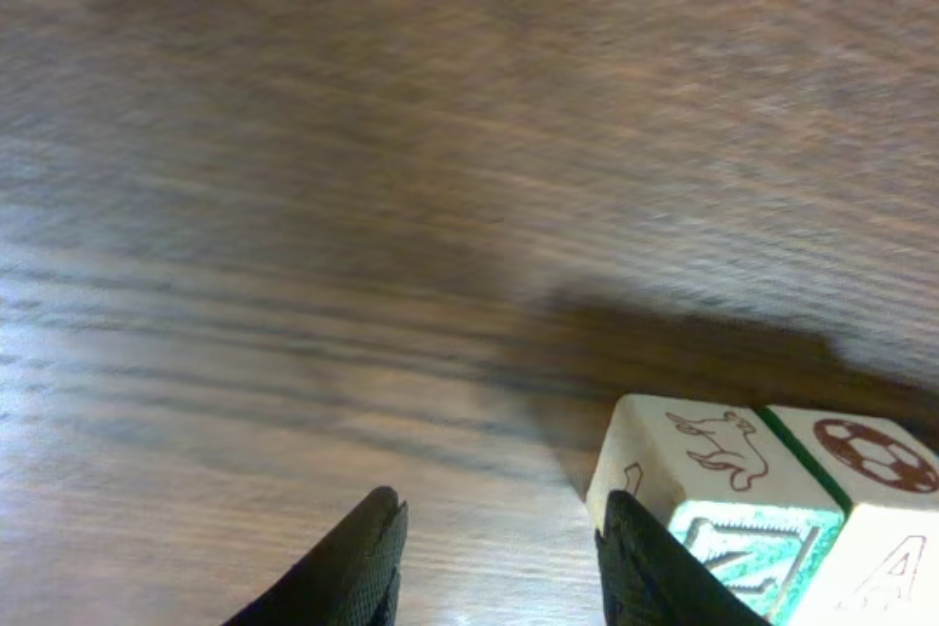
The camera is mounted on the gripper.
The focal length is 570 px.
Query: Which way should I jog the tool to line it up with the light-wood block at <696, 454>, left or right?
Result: right
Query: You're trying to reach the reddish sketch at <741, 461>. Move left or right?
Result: right
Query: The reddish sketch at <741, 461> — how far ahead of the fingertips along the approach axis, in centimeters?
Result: 0.6 cm
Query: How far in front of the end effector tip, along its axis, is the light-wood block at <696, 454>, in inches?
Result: 0.2 in
